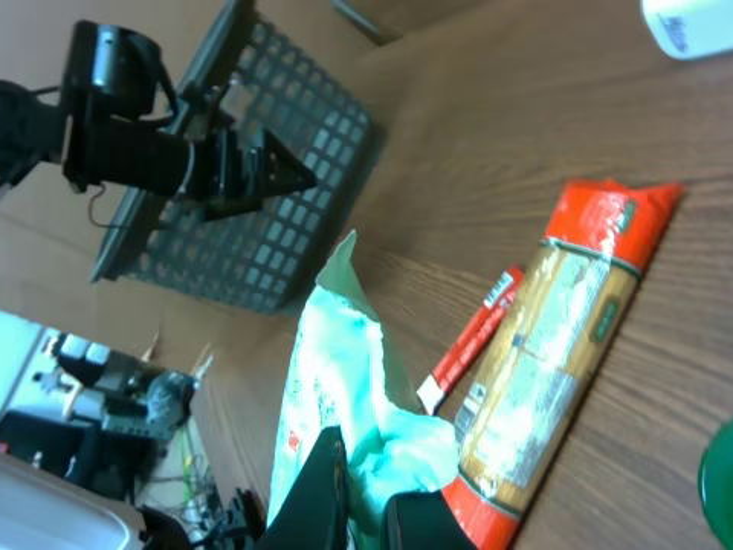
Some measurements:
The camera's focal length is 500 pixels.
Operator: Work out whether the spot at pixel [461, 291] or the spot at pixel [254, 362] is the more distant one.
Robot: the spot at pixel [254, 362]
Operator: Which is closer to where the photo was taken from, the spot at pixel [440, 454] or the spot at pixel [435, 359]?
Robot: the spot at pixel [440, 454]
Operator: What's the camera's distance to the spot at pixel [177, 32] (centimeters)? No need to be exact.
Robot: roughly 85 cm
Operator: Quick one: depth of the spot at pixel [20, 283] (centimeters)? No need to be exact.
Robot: roughly 84 cm
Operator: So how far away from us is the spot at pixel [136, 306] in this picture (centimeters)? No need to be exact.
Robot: roughly 93 cm
